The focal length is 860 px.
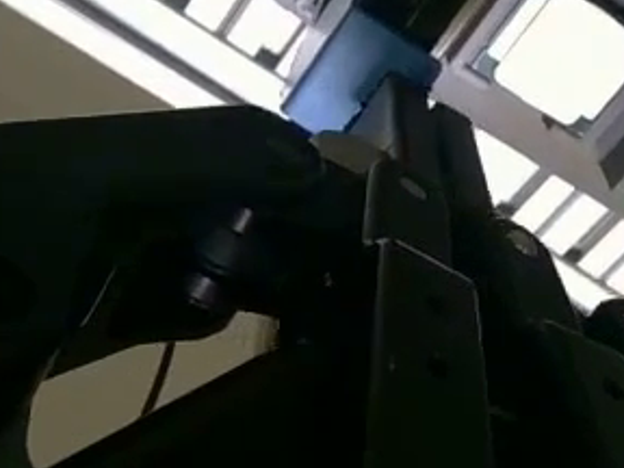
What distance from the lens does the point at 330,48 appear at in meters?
0.160

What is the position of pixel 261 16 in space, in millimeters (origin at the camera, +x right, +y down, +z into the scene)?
(-19, -84, 326)

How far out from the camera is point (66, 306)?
77mm

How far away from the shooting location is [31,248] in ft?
0.264

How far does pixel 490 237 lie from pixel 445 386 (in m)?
0.043

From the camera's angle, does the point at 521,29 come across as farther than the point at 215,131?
Yes

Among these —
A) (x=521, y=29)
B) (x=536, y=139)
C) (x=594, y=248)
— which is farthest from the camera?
(x=594, y=248)

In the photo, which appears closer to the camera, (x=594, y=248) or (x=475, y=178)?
(x=475, y=178)

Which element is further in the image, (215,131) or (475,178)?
(475,178)

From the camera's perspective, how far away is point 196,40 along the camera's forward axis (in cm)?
33.4

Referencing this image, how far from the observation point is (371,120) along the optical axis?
0.509 feet

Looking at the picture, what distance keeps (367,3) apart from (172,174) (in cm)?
7.4

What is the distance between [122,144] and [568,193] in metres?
0.288

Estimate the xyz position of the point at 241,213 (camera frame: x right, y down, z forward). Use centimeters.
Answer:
(-0.8, -0.3, 10.3)

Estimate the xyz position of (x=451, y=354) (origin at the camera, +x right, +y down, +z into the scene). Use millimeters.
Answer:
(14, 12, 88)

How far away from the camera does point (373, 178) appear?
0.395 feet

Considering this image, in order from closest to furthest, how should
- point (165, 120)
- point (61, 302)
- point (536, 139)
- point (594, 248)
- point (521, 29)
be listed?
point (61, 302)
point (165, 120)
point (521, 29)
point (536, 139)
point (594, 248)

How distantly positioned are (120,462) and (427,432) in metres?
0.026

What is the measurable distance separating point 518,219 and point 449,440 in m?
0.300

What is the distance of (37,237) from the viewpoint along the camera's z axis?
0.082 meters

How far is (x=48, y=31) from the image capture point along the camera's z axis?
0.341 metres

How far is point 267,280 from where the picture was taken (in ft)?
0.355
